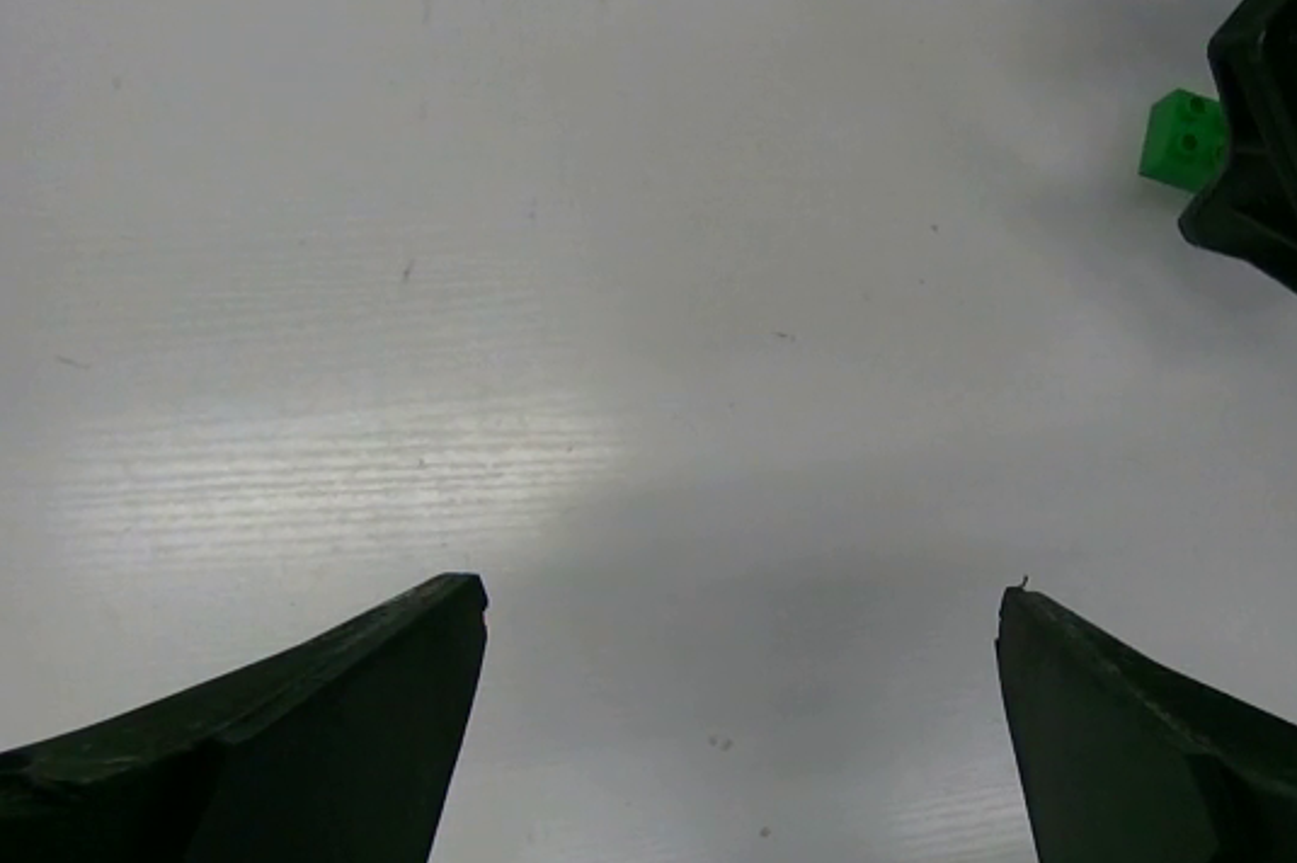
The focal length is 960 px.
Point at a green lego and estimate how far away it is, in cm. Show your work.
Pixel: (1186, 139)
Edges: (1171, 183), (1199, 98)
Apparent size = √((1199 - 1171)² + (183 - 98)²) = 89 px
Real size ≈ 3.5 cm
Depth = focal length × real size / apparent size = 960 × 3.5 / 89 = 37.8 cm
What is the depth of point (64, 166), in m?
0.325
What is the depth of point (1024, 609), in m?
0.135
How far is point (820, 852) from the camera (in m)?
0.375
